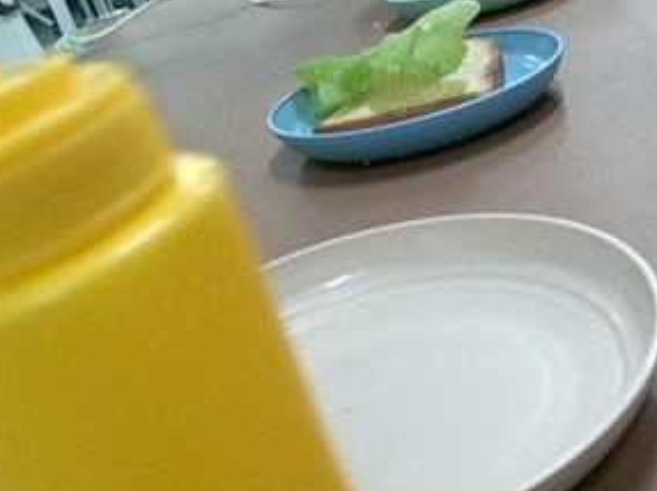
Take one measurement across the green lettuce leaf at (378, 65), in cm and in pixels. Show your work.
Physical size ≈ 11.0 cm
Edge pixels: (310, 94), (465, 31)
Size in pixels = √((465 − 310)² + (94 − 31)²) = 167 px
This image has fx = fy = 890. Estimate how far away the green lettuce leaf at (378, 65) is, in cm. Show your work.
Distance from the camera = focal length × physical size / size in pixels = 890 × 11.0 / 167 = 58.6 cm
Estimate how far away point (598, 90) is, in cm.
55.1
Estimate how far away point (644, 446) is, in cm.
25.6
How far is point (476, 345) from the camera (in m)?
0.31
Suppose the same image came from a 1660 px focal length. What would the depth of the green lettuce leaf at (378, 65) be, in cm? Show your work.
Distance from the camera = focal length × physical size / size in pixels = 1660 × 11.0 / 167 = 109.3 cm
